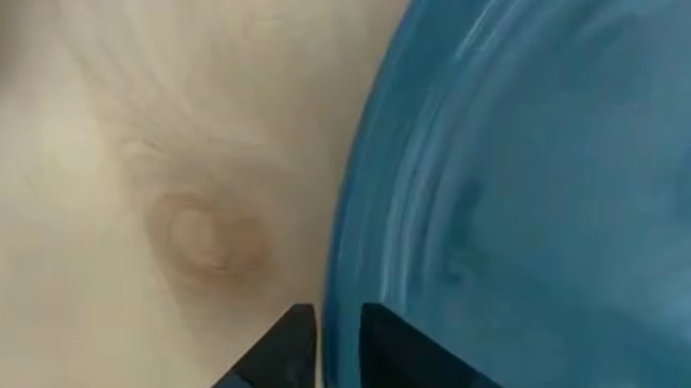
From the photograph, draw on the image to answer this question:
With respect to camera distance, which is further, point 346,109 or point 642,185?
point 642,185

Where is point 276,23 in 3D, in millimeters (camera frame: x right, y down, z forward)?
(-16, -39, 125)

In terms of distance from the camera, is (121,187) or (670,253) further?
(670,253)

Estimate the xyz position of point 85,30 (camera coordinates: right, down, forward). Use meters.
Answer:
(-0.057, -0.036, 0.114)

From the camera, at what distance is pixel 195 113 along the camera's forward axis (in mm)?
123

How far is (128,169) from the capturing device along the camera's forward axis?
12.0 cm

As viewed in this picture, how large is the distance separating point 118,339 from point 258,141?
0.198 feet

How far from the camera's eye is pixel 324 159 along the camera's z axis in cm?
13.2

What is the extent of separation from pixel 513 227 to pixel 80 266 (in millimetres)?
110

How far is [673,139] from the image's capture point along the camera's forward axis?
152 millimetres

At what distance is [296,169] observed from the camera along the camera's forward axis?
13.1cm

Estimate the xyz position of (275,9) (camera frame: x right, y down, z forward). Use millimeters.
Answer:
(-16, -42, 124)

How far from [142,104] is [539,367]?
0.127 meters

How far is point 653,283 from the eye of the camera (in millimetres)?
159

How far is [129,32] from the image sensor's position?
0.382 feet

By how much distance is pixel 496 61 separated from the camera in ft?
0.441

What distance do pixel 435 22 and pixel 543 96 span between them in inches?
1.37

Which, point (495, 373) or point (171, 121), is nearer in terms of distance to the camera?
point (171, 121)

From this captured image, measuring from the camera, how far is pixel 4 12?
109 mm

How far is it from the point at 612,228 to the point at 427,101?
6.6 cm

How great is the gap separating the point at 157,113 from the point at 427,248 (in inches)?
2.88
